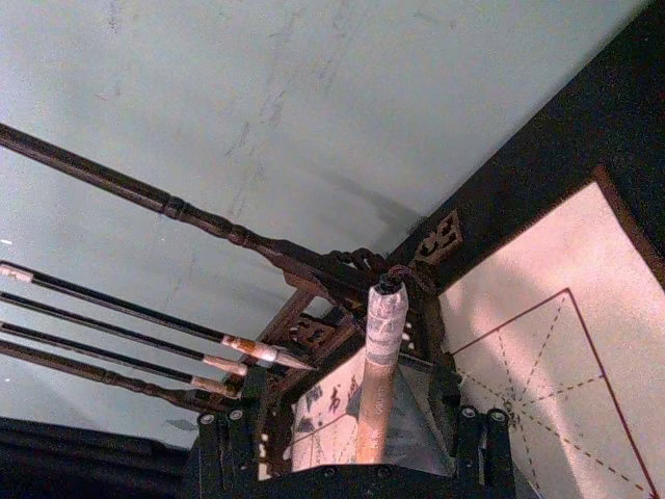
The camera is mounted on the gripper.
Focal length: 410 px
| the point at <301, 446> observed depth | 0.434 m |
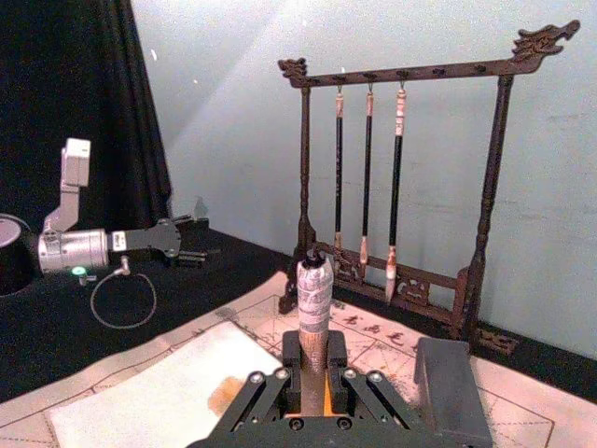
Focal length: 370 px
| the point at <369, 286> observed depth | 0.512 m |
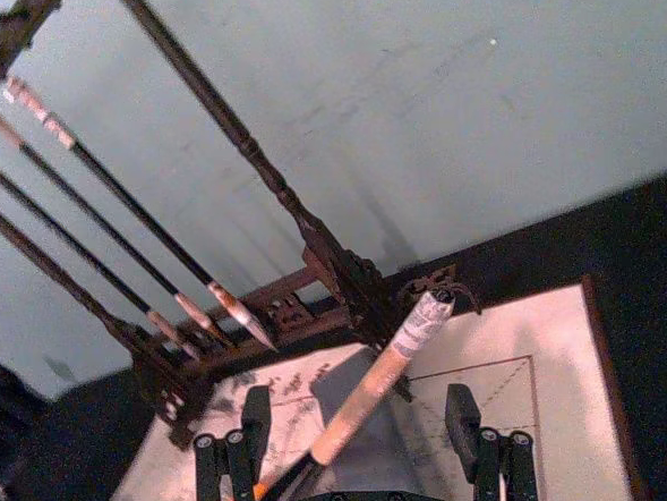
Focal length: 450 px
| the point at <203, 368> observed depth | 0.440 m |
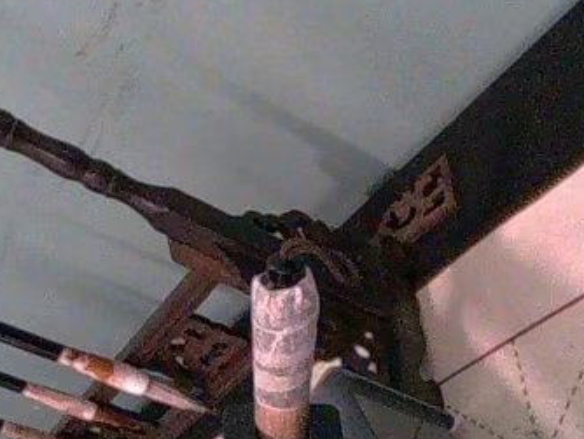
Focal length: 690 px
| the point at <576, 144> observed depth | 0.290 m |
